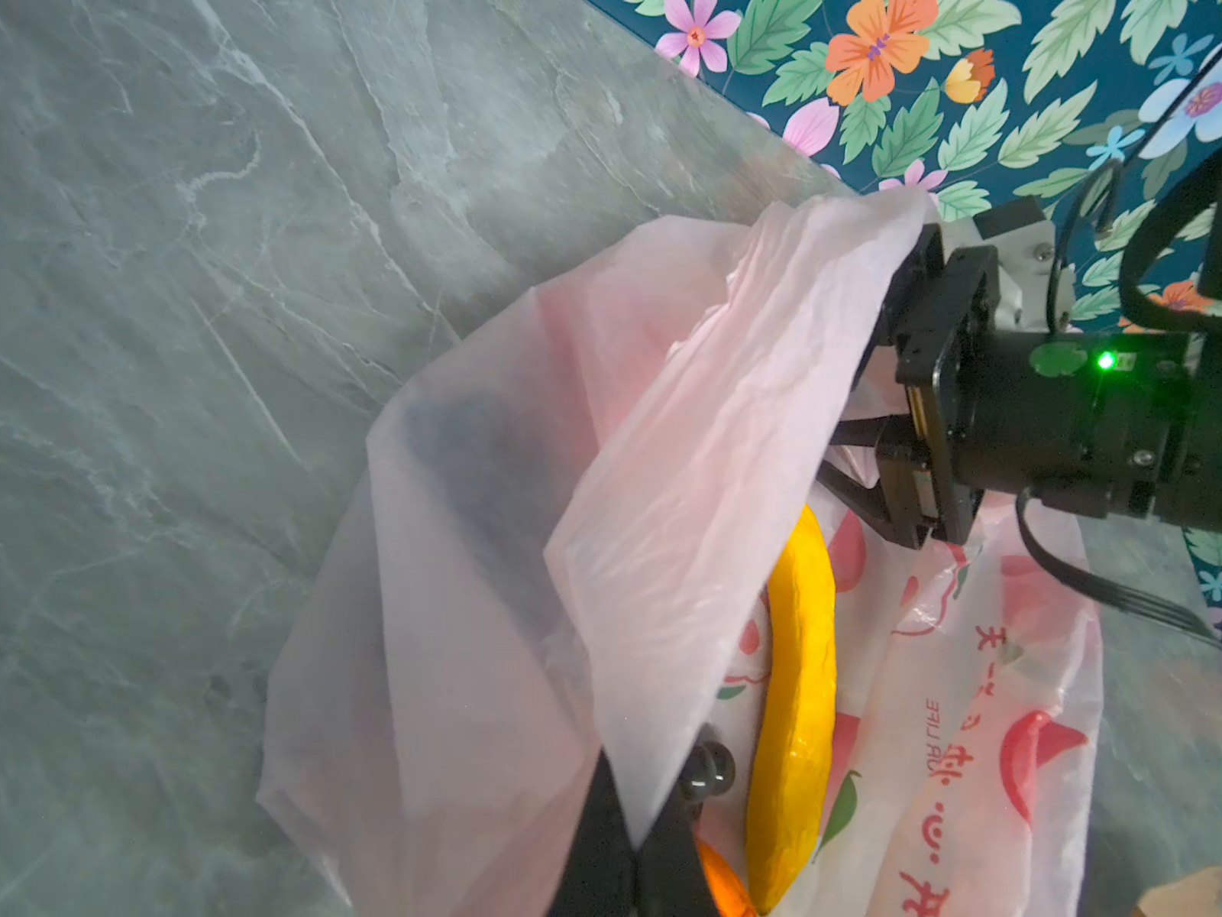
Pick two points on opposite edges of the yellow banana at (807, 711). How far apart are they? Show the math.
Actual span ~ 3.0 cm
Edge pixels: (764, 708), (834, 714)
Apparent span = sqrt((834 - 764)**2 + (714 - 708)**2) = 70 px
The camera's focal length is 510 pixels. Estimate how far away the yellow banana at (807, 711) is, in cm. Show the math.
Distance = focal length * actual span / apparent span = 510 * 3.0 / 70 = 21.9 cm
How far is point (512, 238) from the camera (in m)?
0.254
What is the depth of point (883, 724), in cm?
22.6
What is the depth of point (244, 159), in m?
0.203
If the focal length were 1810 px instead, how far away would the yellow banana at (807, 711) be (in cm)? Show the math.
Distance = focal length * actual span / apparent span = 1810 * 3.0 / 70 = 77.6 cm
